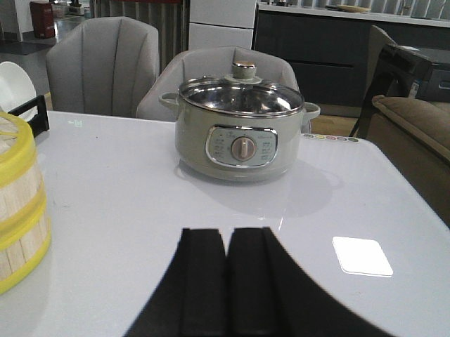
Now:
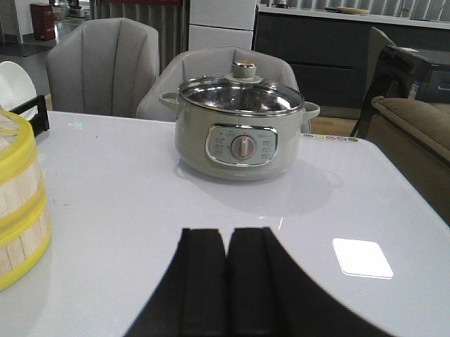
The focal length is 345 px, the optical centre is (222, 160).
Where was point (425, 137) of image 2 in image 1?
[425, 137]
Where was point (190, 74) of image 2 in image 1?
[190, 73]
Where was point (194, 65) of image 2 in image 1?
[194, 65]
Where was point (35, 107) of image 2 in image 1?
[35, 107]
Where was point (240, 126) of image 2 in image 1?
[240, 128]
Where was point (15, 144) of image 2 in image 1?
[14, 147]
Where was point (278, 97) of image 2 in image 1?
[278, 98]
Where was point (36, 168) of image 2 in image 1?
[36, 170]
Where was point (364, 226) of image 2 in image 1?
[364, 227]
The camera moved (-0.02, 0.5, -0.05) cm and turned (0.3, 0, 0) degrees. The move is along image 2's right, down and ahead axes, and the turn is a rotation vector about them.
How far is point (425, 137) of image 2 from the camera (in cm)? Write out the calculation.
In image 1: (425, 137)
Lens distortion: small
Corrected for the turn = (425, 137) rotated by (-0.3, 0, 0) degrees = (425, 139)
Parallax in y = 139 − 137 = 2 px, too small to triangulate
Estimated depth ≈ 128.4 cm
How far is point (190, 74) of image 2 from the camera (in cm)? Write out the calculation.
In image 1: (190, 73)
Lens distortion: small
Corrected for the turn = (190, 73) rotated by (-0.3, 0, 0) degrees = (190, 75)
Parallax in y = 75 − 74 = 1 px, too small to triangulate
Estimated depth ≈ 101.1 cm
